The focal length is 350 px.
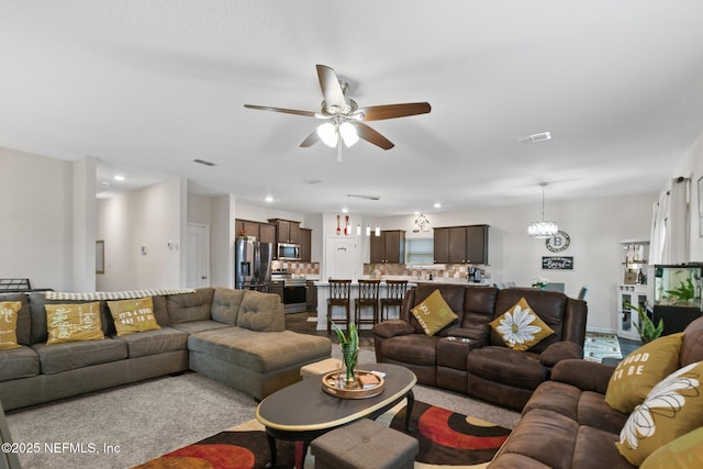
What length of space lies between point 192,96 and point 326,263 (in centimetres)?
737

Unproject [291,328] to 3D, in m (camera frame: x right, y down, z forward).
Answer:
(-1.14, 1.80, 6.71)

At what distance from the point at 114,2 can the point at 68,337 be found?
3115 millimetres

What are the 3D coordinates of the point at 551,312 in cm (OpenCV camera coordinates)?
(203, 79, 356)

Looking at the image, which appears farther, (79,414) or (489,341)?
(489,341)

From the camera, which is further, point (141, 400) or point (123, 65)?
point (141, 400)

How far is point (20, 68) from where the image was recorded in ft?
8.48

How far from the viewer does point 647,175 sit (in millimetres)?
5266

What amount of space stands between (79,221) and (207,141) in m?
2.58

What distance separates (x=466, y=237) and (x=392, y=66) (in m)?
6.89

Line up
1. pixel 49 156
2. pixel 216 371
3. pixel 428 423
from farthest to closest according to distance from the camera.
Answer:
pixel 49 156 → pixel 216 371 → pixel 428 423

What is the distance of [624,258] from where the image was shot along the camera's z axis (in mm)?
6836

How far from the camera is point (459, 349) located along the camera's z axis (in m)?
3.47

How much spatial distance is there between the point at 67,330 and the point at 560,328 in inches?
192

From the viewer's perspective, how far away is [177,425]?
279cm

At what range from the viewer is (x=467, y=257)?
8.67 meters

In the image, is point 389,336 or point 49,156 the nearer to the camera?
point 389,336

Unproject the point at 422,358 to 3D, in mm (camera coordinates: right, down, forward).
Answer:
(739, 1295, 3666)

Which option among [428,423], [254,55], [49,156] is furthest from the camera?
[49,156]

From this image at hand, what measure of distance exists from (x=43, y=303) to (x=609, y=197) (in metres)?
9.14

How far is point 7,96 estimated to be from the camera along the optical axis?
304 centimetres

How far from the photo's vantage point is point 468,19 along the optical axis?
1973 mm

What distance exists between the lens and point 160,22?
2.05 meters
